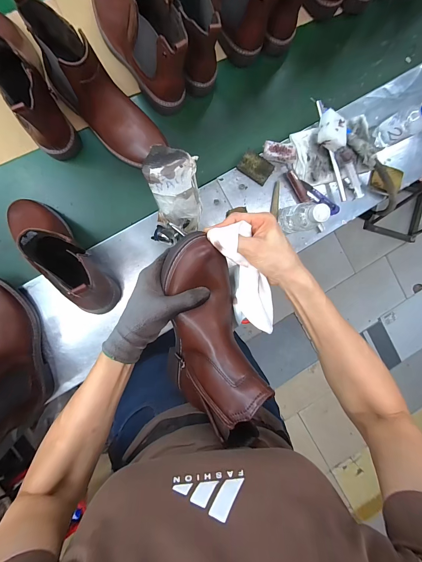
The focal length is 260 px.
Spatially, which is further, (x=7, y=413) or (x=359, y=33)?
(x=359, y=33)

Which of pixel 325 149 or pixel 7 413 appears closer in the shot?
pixel 7 413

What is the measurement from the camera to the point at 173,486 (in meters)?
0.241

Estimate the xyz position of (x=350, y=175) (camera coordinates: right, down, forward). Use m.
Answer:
(0.308, -0.237, 0.567)

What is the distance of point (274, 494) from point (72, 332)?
51.4cm

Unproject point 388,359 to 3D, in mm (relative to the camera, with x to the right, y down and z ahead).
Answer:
(1041, 449, 1577)

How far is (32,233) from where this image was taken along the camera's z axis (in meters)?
0.386

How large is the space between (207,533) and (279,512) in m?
0.056

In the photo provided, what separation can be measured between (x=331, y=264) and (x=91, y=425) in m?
1.421

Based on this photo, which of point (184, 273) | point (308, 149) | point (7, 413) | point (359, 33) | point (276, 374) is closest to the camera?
point (184, 273)

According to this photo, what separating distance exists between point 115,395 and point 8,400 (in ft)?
0.821

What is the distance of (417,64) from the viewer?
608 mm

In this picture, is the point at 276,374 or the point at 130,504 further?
the point at 276,374

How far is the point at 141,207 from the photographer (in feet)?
1.846

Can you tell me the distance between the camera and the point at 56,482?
0.308 meters

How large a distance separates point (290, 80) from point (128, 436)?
0.817 metres

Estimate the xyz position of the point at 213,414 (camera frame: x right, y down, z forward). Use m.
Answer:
(0.003, 0.160, 0.330)

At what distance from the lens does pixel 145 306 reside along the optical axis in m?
0.312

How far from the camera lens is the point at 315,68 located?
23.86 inches

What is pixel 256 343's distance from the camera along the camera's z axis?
5.059 feet

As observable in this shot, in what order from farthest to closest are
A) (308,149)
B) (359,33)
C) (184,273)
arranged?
(359,33) > (308,149) > (184,273)

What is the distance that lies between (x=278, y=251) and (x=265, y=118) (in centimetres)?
47.8

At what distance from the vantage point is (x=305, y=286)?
313mm
